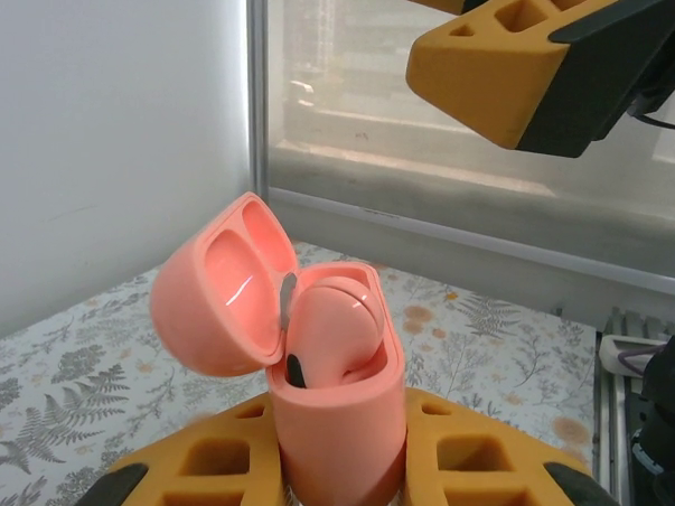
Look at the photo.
Need depth of point <199, 37> from the camera. Around 30.8 in.
which is deeper point <78, 95> or point <472, 172> Point <472, 172>.
What is the direct line distance between point <418, 258> and point <199, 37>? Around 23.4 in.
Compute the depth of point <478, 444> in camera coordinates. Around 2.8 in.
Distance, point <641, 261> to point <15, 260>? Around 38.3 in.
So how far away from us is point <418, 258> in this picture? Around 36.6 in.
